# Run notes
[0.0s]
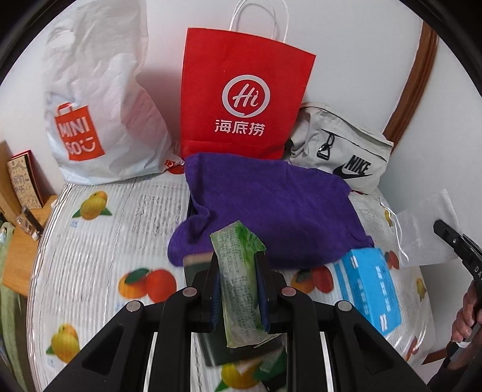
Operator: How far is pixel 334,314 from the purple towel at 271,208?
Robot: Just about 27.4 centimetres.
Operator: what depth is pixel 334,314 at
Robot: Its depth is about 6.1 centimetres.
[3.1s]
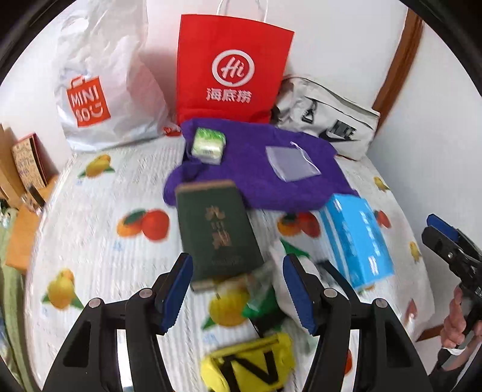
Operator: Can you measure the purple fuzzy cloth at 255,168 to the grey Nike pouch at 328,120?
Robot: roughly 24.8 centimetres
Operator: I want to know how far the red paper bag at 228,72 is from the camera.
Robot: Maybe 30.1 centimetres.
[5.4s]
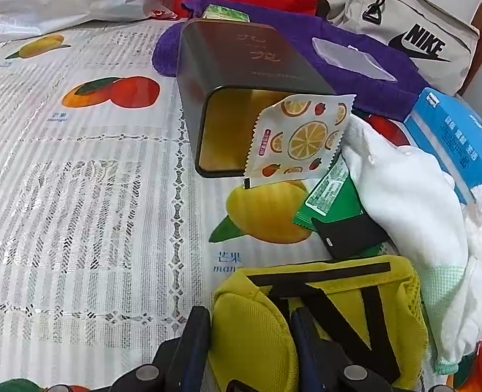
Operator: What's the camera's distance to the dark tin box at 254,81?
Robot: Close to 14.5 centimetres.
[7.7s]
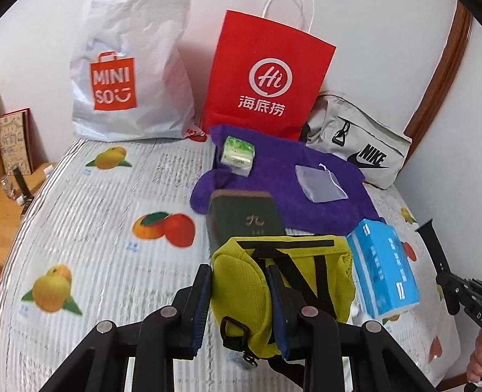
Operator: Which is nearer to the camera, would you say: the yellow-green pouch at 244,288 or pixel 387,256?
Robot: Looks like the yellow-green pouch at 244,288.
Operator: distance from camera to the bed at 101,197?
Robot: It's roughly 27.0 centimetres from the lens.
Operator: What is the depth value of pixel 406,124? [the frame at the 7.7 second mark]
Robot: Around 60.6 centimetres.
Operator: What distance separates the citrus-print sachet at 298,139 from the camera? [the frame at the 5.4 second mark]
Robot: Its depth is about 16.6 centimetres.
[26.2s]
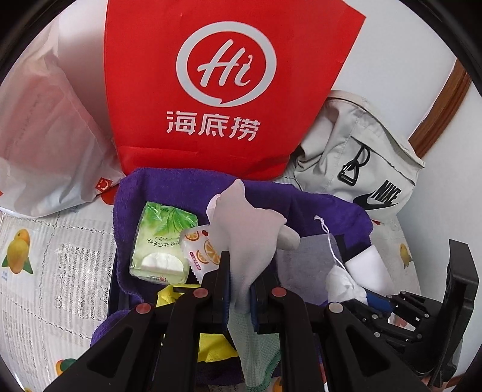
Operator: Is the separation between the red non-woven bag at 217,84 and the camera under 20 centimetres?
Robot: yes
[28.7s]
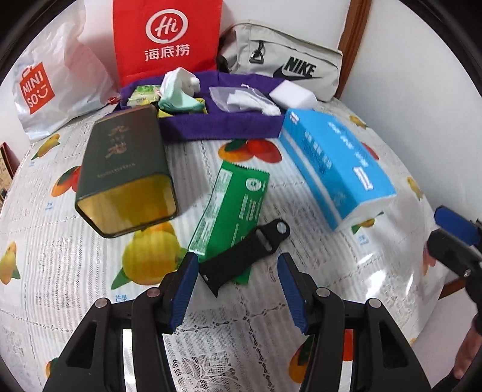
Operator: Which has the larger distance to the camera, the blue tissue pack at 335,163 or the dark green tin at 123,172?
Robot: The blue tissue pack is deeper.
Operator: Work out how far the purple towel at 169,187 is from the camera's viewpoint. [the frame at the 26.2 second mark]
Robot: About 19.0 centimetres.
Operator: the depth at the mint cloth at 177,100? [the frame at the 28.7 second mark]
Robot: Roughly 20.3 centimetres from the viewpoint.
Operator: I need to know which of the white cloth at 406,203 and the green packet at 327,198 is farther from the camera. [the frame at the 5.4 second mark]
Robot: Probably the green packet.
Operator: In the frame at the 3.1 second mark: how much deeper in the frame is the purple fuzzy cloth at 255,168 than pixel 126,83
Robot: My estimate is 14.1 centimetres.
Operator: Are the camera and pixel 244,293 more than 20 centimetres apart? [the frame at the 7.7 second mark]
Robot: no
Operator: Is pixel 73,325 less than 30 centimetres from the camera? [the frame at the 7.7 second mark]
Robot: yes
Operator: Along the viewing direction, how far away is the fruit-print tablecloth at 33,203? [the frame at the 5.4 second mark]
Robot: Estimated at 14.3 centimetres.
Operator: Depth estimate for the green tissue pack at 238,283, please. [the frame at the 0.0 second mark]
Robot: Around 10.1 centimetres.
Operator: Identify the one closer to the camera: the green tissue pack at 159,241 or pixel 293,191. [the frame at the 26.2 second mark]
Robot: The green tissue pack at 159,241 is closest.
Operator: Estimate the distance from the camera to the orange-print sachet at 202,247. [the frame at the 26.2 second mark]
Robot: The orange-print sachet at 202,247 sits about 17.1 centimetres away.
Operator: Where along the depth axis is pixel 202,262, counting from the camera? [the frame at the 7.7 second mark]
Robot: Approximately 24.8 centimetres.
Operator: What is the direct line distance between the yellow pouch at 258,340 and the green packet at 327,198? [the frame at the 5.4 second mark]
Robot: I get 11.4 centimetres.
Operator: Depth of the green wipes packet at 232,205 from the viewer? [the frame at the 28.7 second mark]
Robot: Roughly 17.7 centimetres from the viewpoint.
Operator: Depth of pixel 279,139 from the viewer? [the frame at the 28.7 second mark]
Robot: Somewhere near 25.2 centimetres.
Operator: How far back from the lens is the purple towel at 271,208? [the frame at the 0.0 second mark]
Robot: It's about 33.1 centimetres away.
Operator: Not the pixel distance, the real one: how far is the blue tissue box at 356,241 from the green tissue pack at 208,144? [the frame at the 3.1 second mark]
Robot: It comes to 29.8 centimetres.
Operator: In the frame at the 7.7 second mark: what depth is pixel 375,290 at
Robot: Somewhere near 24.7 centimetres.
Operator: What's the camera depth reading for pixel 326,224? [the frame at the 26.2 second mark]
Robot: 25.2 centimetres from the camera.
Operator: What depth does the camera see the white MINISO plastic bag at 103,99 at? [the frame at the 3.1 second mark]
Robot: I'd say 20.5 centimetres.
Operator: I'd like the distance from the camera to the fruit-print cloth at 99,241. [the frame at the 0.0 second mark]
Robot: Its depth is about 22.5 centimetres.
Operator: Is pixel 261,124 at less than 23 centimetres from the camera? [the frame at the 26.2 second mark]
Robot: yes
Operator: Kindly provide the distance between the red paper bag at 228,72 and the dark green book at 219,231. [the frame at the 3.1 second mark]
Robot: About 31.9 centimetres apart.
